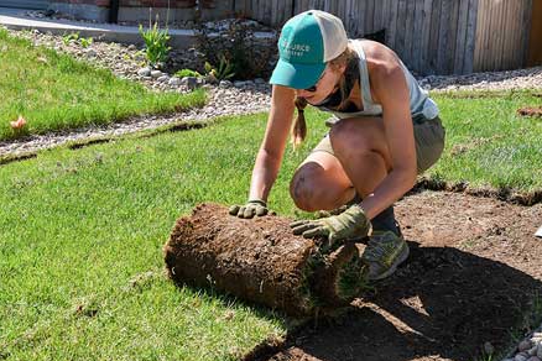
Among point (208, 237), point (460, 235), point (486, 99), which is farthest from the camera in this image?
point (486, 99)

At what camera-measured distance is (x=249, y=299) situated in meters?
3.79

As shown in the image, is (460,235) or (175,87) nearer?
(460,235)

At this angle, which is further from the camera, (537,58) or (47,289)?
(537,58)

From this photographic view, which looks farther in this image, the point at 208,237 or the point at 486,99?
the point at 486,99

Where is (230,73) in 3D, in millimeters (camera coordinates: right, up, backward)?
(-452, 1202, -10203)

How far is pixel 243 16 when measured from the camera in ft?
41.3

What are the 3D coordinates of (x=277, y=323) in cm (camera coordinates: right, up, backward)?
(3, -57, -362)

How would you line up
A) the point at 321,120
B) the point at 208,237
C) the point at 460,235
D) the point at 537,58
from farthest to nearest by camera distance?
1. the point at 537,58
2. the point at 321,120
3. the point at 460,235
4. the point at 208,237

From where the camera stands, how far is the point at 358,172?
418 centimetres

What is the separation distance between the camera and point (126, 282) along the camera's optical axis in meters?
3.97

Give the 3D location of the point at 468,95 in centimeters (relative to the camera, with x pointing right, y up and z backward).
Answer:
(209, 90, -961)

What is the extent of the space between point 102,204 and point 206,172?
940 millimetres

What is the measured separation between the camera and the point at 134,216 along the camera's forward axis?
16.2 feet

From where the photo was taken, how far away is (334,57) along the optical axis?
3.62 m

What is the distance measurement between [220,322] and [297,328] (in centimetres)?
31

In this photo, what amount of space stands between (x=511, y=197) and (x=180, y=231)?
2381 mm

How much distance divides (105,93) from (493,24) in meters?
6.25

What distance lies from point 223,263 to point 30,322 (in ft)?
2.62

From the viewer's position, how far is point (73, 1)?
1171cm

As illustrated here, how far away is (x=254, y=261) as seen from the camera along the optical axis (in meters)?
3.67

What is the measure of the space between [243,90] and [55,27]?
7.59 feet

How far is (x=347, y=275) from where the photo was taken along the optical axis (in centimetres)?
375
